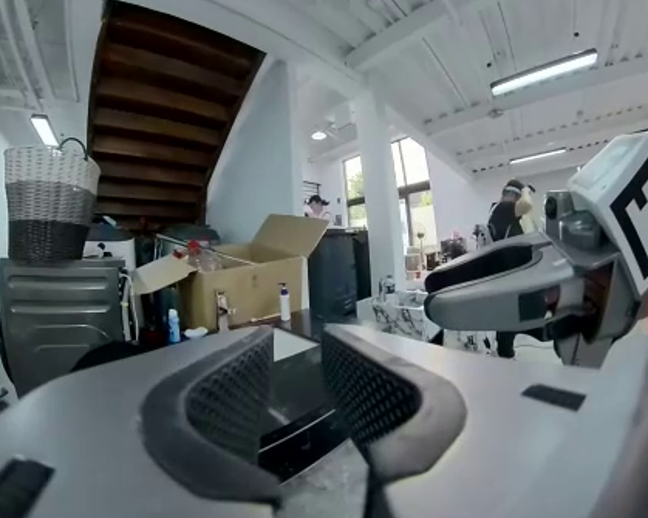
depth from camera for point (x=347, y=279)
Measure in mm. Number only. 1995
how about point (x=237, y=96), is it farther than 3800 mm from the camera no
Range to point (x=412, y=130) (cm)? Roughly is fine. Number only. 285
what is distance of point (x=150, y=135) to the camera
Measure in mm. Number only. 1557
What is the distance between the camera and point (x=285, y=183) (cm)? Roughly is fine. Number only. 155
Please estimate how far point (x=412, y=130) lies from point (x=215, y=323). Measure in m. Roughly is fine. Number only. 3.26
